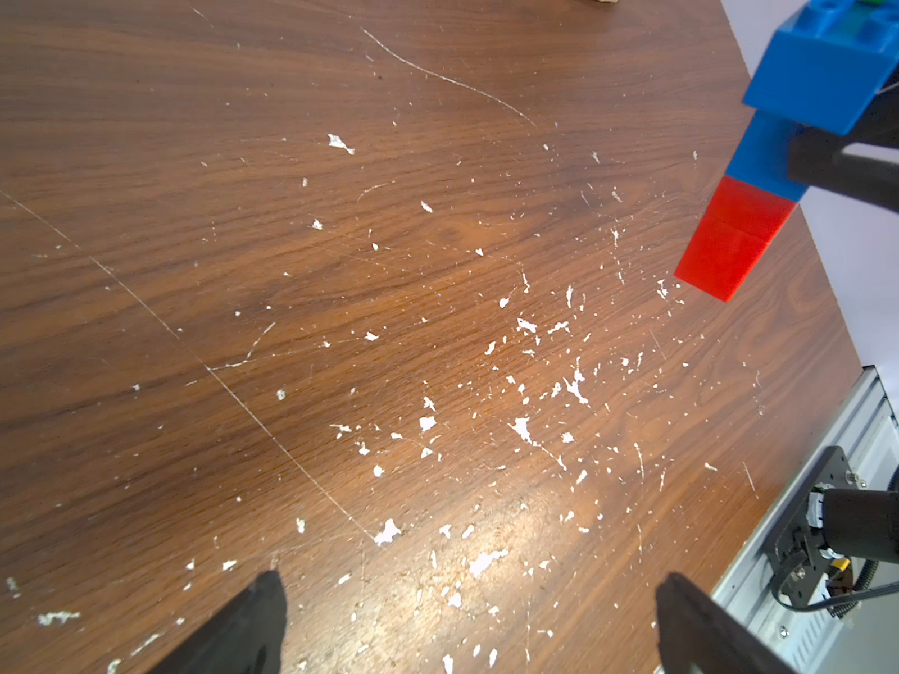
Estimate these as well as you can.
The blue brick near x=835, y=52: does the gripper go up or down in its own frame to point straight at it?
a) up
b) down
a
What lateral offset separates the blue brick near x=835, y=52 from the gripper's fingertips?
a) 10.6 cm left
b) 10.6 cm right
b
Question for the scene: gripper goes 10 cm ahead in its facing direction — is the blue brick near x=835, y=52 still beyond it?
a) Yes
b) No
b
